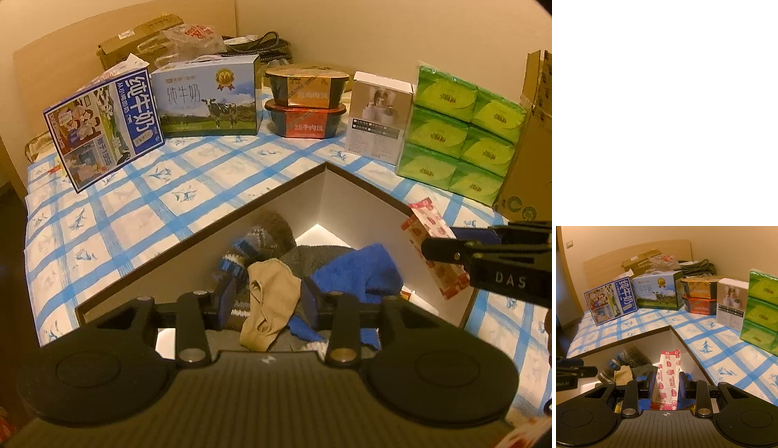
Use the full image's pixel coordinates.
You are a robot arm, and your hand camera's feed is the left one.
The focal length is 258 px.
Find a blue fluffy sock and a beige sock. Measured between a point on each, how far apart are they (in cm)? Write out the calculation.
Blue fluffy sock: at (359, 273), depth ≈ 27.3 cm
Beige sock: at (271, 303), depth ≈ 25.8 cm
Offset in the image plane ≈ 10.3 cm
Depth offset = 27.3 - 25.8 = 1.5 cm
Total distance = sqrt(offset in the image plane^2 + depth offset^2) = sqrt(10.3^2 + 1.5^2) = 10.4 cm
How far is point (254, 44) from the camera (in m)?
1.12
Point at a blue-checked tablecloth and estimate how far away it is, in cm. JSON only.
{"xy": [138, 207], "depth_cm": 45.6}
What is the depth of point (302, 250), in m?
0.31
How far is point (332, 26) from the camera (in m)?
0.95
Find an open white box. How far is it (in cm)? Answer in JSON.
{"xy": [324, 193], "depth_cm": 36.4}
